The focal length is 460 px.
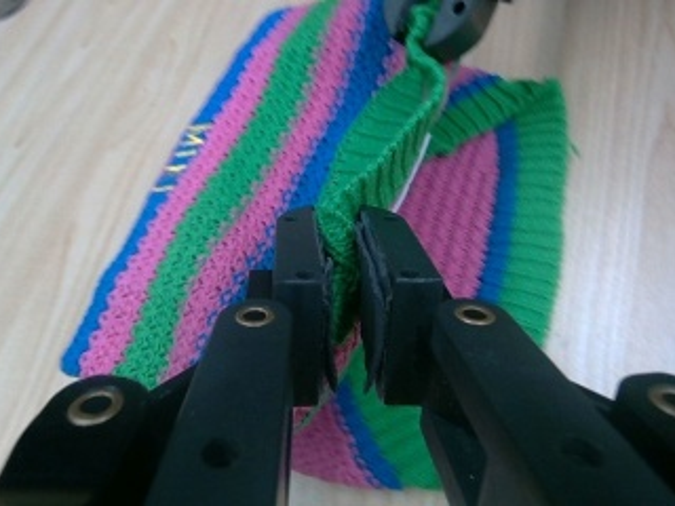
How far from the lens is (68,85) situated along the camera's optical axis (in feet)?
0.82

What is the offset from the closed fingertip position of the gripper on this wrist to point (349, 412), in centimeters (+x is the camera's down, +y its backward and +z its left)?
(4.3, -1.9, -0.2)

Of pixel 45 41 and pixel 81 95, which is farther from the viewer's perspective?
pixel 45 41

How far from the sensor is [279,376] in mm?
62

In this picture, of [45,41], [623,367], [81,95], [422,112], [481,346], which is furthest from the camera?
[45,41]

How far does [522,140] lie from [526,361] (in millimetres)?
134

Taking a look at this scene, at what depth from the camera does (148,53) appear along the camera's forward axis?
25.1 cm

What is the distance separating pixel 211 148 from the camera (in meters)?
0.16

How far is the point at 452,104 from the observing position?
185mm

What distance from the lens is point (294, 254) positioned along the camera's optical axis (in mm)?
89

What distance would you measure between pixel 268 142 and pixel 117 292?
0.232 feet

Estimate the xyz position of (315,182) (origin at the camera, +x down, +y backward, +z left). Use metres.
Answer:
(-0.022, -0.143, 0.007)

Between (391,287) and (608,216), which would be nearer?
(391,287)

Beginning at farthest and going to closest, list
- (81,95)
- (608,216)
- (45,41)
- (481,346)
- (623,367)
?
1. (45,41)
2. (81,95)
3. (608,216)
4. (623,367)
5. (481,346)

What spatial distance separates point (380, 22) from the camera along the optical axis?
6.38 inches

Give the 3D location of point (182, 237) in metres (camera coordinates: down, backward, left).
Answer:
(-0.005, -0.144, 0.050)

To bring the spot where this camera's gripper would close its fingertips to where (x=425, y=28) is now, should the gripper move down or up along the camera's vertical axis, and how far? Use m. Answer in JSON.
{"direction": "up", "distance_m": 0.060}

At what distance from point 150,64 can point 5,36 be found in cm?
13.1

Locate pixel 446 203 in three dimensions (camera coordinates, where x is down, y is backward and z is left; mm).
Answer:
(-18, -170, -39)

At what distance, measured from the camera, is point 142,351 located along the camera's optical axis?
0.406ft

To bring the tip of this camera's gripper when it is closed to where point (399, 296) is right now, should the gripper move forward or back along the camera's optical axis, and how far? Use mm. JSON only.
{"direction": "back", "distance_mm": 33}

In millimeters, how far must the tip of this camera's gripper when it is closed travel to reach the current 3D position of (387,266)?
29

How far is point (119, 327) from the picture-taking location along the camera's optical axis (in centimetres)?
13.1

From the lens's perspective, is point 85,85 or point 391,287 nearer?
point 391,287

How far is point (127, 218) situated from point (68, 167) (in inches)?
2.11

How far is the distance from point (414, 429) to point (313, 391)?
0.06 meters

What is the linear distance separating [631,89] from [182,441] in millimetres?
206
